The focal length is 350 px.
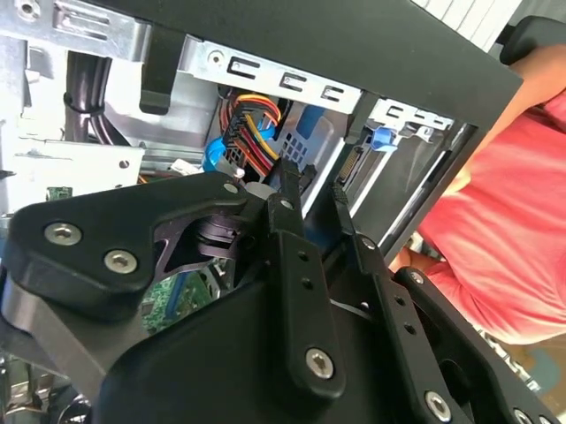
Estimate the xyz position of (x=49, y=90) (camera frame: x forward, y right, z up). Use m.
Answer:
(0.234, -0.157, 0.081)

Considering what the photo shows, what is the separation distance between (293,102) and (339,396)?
0.666 feet

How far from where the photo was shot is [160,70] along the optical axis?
0.335 feet

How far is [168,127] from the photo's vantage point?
0.992ft

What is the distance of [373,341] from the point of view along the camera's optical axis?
0.084 metres

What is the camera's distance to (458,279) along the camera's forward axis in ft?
2.395

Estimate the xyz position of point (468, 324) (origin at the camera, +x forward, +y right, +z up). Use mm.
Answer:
(102, 55, -34)

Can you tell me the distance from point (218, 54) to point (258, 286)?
72mm

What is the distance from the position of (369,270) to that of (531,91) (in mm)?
635

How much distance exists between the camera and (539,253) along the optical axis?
61.4cm

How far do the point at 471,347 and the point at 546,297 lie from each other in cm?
69.9

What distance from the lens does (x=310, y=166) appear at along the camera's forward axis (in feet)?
0.721

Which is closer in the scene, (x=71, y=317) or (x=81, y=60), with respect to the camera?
(x=71, y=317)

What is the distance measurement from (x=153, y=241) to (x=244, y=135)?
108 millimetres

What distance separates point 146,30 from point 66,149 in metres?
0.045

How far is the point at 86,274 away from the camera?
0.062m

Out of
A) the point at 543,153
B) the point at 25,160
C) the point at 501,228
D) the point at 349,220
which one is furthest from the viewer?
the point at 501,228

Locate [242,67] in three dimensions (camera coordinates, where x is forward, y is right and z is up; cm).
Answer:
(11.5, -1.3, 4.7)

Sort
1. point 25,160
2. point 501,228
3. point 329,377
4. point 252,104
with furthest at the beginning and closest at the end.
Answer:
point 501,228
point 252,104
point 25,160
point 329,377

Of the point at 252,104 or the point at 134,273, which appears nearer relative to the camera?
the point at 134,273

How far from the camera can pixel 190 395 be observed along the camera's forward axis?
2.17 inches

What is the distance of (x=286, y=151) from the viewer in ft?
0.791

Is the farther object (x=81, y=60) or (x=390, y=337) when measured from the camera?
(x=81, y=60)
